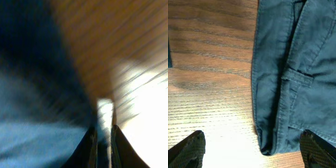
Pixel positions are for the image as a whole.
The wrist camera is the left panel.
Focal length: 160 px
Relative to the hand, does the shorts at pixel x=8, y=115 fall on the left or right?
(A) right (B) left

(B)

